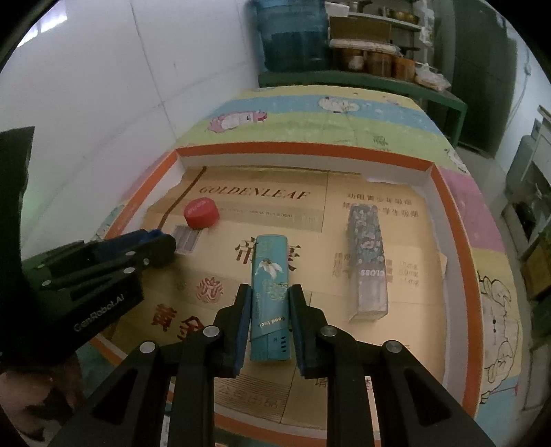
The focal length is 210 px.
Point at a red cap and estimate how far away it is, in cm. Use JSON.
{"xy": [201, 213], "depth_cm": 17.1}
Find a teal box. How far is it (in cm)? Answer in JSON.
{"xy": [270, 343], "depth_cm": 10.3}
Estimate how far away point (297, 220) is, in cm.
17.2
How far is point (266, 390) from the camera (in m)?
0.100
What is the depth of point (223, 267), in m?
0.153
